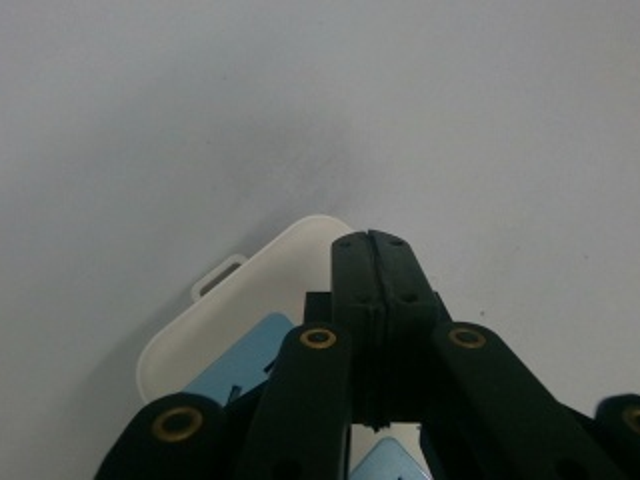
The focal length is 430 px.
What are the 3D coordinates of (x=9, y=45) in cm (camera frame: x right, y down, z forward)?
(-11.4, -7.2, 15.9)

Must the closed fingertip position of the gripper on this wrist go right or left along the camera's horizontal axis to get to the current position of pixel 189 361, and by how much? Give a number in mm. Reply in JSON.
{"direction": "left", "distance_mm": 44}

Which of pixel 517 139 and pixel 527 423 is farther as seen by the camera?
pixel 517 139

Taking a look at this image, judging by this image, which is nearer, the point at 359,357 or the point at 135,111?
the point at 359,357

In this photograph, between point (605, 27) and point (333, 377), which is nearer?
point (333, 377)

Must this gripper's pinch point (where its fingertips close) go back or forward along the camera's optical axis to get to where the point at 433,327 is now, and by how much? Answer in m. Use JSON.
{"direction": "back", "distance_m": 0.034}

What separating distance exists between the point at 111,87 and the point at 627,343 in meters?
0.214

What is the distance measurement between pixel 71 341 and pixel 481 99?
0.180 meters

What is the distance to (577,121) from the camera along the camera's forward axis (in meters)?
0.191

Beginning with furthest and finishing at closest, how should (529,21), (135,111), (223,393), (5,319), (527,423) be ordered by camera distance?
(529,21), (135,111), (5,319), (223,393), (527,423)

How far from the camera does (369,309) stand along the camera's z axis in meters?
0.077

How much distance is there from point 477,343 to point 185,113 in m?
0.134

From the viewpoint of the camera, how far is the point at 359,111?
17.4 centimetres

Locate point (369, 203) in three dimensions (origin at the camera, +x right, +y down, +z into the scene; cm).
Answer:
(1.8, -1.4, 16.1)

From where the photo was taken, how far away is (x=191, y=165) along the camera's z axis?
15.5cm

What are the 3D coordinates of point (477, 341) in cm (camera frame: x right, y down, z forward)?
(2.6, 1.7, 7.2)

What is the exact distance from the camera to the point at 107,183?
0.485ft

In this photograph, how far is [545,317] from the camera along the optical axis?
0.516ft

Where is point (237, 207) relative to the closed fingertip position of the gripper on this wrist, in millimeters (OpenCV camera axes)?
(-41, -18, 40)

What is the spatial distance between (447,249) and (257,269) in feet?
0.253

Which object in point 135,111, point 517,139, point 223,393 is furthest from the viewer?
point 517,139

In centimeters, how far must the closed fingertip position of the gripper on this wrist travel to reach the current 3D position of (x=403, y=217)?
5.5

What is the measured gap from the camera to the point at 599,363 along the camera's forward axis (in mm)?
155

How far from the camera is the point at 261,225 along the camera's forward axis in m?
0.152

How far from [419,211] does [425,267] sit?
22mm

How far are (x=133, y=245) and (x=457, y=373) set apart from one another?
0.115m

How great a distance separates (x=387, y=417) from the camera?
0.081 metres
